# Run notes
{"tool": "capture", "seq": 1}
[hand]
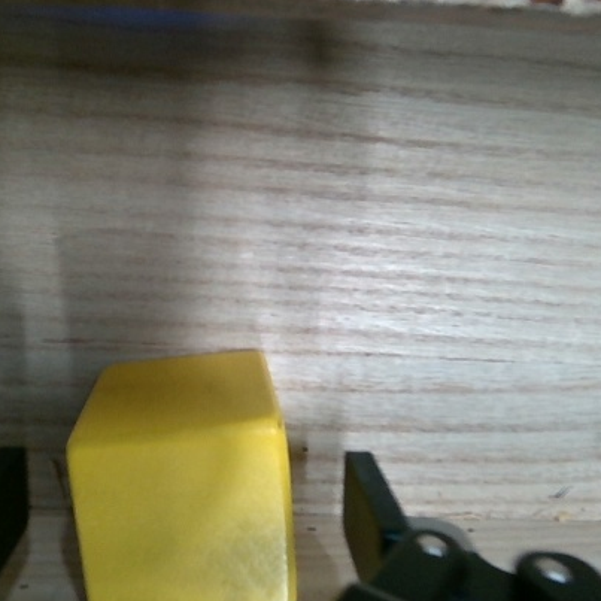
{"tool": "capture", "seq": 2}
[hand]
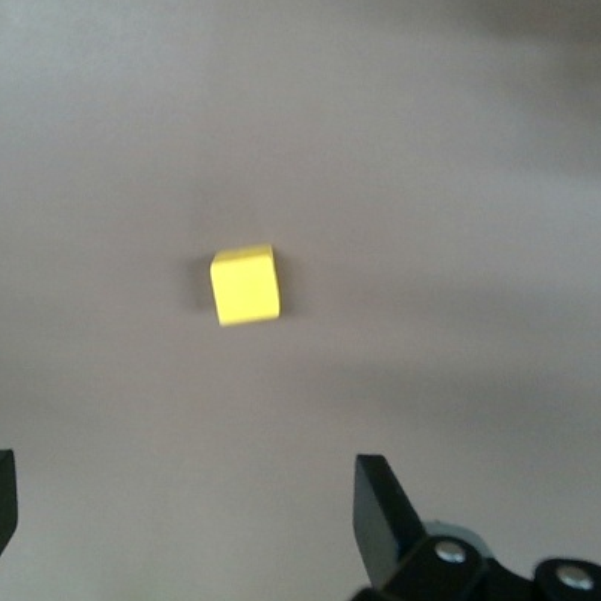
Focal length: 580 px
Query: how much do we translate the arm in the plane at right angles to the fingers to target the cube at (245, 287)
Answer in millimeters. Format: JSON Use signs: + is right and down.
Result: {"right_mm": 26, "down_mm": -4}
